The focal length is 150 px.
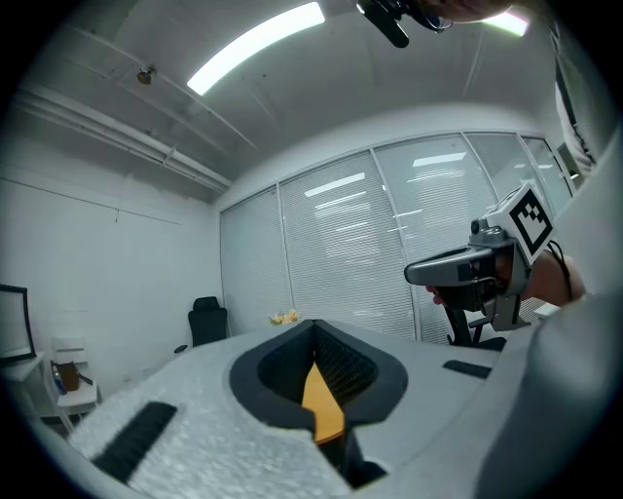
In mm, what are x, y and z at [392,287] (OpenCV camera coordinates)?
(688, 328, 1141)

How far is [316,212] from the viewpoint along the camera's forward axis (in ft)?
4.87

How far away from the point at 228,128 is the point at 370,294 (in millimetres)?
3188

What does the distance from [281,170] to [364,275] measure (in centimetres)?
159.3

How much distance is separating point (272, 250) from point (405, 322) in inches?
59.30

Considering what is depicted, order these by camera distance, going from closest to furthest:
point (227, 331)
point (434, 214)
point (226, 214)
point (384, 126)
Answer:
point (434, 214) < point (384, 126) < point (227, 331) < point (226, 214)

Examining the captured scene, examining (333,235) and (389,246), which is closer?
(389,246)

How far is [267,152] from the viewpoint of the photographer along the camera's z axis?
6.239 feet

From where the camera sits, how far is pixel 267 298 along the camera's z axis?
5.218 ft

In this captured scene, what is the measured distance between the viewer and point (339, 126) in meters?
1.53

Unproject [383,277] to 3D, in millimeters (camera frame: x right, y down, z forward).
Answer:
(611, 248, 1181)

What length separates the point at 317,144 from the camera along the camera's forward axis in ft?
5.25

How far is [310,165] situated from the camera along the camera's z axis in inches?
61.51

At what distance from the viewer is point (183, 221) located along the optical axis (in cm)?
172.6

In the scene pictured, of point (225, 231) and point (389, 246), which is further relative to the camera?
point (225, 231)

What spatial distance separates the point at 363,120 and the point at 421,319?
7.348ft

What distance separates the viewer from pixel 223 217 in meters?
2.08

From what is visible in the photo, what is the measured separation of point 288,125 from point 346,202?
65.02 inches

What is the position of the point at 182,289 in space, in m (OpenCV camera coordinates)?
(-1.718, 0.550, 1.541)

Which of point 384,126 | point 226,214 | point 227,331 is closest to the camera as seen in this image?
point 384,126

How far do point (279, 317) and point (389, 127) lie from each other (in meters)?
2.18

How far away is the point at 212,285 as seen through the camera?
6.397 ft

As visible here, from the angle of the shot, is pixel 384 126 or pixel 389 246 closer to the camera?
pixel 389 246
